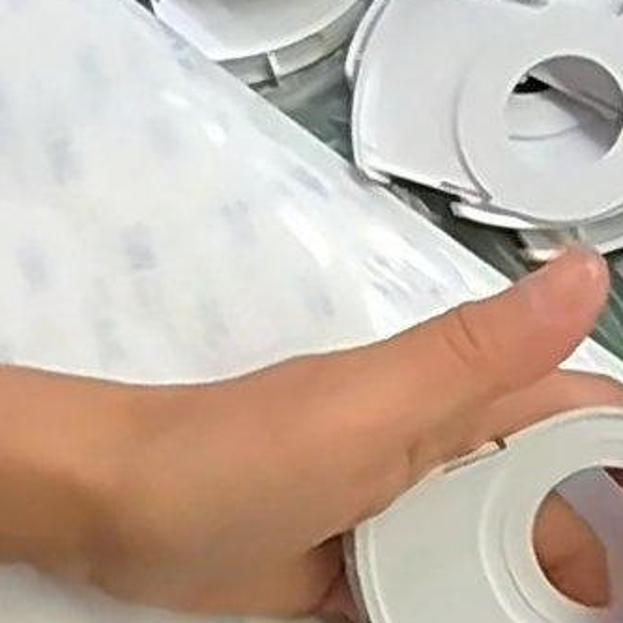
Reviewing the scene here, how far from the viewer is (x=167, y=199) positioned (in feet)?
1.003

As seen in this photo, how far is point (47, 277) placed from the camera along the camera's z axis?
30.3 cm

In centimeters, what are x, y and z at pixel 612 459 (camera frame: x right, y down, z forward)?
(6.2, 3.0, 24.4)

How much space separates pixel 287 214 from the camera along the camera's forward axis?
0.305 metres

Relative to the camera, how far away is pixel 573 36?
0.298 metres

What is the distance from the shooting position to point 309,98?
1.062 feet

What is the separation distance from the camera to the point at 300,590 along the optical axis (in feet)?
0.875

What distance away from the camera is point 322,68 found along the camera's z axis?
0.327 meters

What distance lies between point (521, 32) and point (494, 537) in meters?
0.133

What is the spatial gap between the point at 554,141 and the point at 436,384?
12.5 cm

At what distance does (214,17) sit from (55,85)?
0.050 m

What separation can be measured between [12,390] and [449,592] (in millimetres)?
100

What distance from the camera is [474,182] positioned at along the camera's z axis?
0.307 meters

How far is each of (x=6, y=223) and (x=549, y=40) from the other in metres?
0.149

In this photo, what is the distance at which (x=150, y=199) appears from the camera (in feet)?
1.004

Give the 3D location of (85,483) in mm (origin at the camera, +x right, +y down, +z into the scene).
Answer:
(-44, 33, 224)

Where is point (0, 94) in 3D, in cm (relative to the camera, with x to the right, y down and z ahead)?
(-8.3, -5.8, 30.6)
